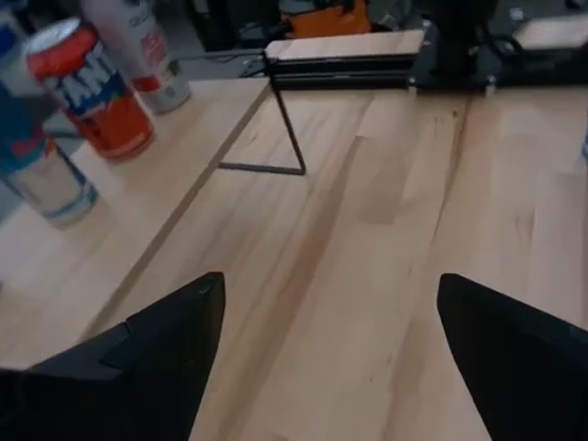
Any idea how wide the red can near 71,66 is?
5.9 centimeters
